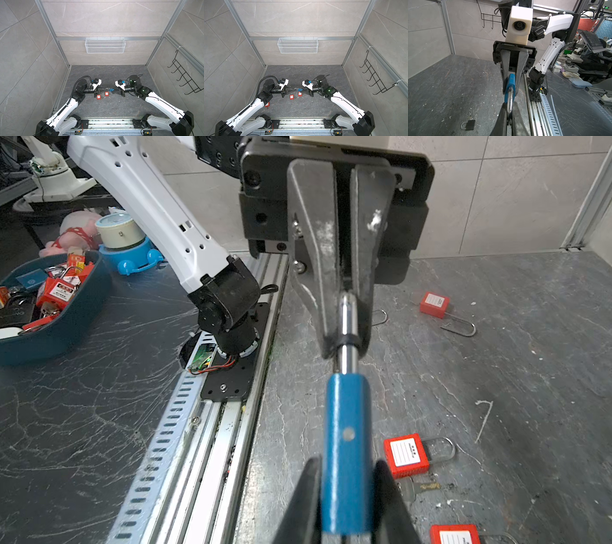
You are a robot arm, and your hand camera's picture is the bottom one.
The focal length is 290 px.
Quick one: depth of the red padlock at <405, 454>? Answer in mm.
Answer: 352 mm
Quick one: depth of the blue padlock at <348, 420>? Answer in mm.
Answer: 81 mm
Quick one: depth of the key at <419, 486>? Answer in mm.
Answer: 344 mm
